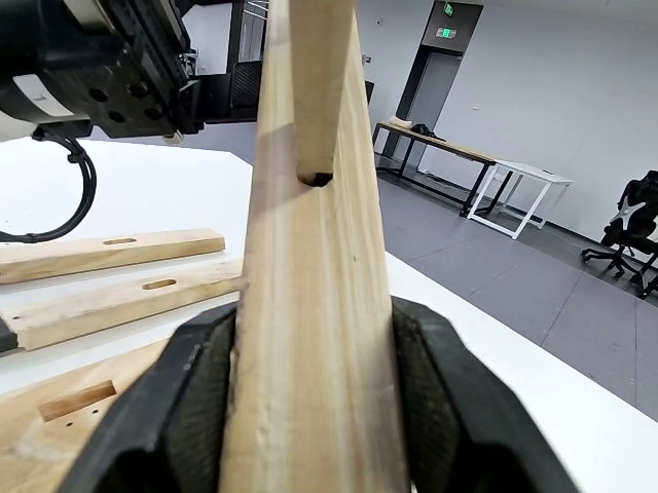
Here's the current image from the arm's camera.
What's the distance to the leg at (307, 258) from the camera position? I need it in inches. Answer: 3.5 in
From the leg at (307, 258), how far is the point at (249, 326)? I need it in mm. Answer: 25 mm
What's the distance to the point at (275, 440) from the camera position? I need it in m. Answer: 0.068 m
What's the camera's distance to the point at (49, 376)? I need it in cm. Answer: 21.3 cm
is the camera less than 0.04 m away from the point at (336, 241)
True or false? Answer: false
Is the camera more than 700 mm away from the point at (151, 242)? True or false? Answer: false
